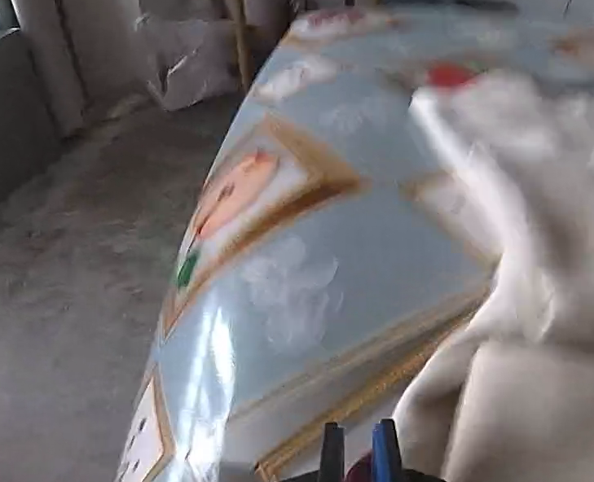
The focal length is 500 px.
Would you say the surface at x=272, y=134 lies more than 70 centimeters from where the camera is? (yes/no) No.
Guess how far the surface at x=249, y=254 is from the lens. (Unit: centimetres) From the lens, the surface at x=249, y=254 is about 22.0 centimeters away.
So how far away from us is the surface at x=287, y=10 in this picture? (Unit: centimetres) The depth of the surface at x=287, y=10 is 164.4 centimeters.
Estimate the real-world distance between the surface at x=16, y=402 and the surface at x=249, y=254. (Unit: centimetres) Straight-line distance, the surface at x=16, y=402 to the surface at x=249, y=254: 70.7 centimeters.
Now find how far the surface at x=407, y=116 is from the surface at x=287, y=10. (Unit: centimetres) The actual distance between the surface at x=287, y=10 and the surface at x=407, y=116 is close to 154.4 centimeters.
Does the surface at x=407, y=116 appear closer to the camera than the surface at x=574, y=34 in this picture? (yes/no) Yes.
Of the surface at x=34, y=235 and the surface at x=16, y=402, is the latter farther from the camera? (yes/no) No.
